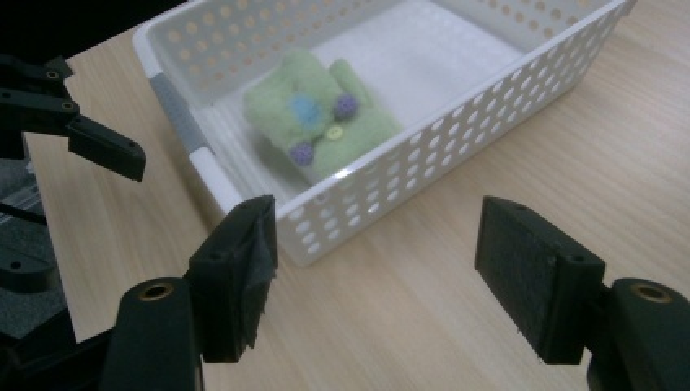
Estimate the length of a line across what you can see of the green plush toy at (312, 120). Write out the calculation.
Real size ≈ 7.7 cm
Opposite edges: (282, 150), (357, 78)
Size in pixels = √((357 − 282)² + (150 − 78)²) = 104 px
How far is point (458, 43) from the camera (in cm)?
32.7
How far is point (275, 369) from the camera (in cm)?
20.5
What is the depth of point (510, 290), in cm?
8.8
